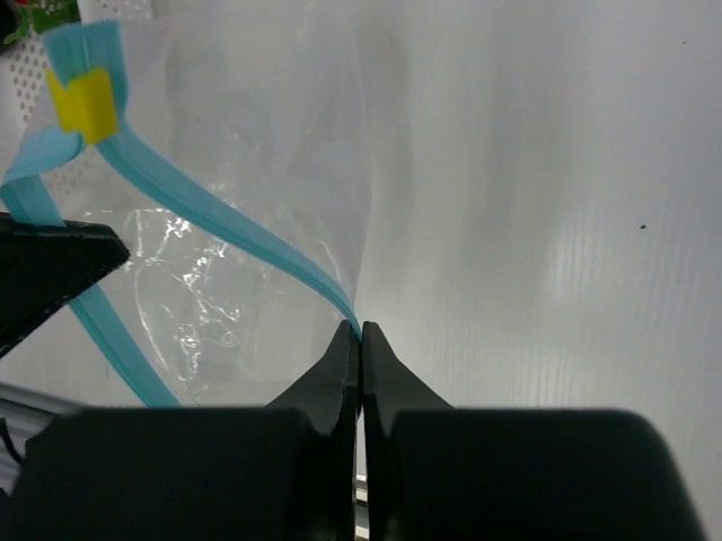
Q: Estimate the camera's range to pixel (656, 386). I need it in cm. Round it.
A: 26 centimeters
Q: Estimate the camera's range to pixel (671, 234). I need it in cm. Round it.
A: 25 centimeters
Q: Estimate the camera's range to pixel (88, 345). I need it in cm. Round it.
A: 44 centimeters
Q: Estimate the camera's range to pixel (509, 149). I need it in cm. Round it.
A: 27 centimeters
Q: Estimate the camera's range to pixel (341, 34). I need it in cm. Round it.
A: 30 centimeters
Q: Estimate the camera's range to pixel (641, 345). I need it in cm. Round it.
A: 26 centimeters
